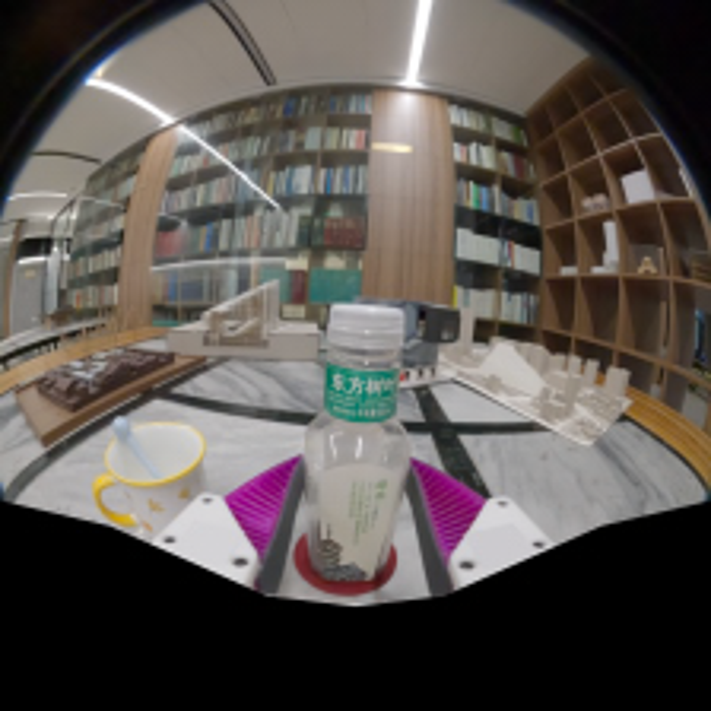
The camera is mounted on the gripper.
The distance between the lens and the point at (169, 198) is 2.1m.
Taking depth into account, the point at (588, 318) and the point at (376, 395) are 2.4m apart.
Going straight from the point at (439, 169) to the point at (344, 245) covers 1.1m.
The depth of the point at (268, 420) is 0.4m.
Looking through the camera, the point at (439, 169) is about 2.0m away.
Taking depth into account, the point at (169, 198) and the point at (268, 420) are 3.1m apart.
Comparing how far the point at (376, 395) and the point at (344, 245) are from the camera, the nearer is the point at (376, 395).
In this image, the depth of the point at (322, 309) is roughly 2.3m.
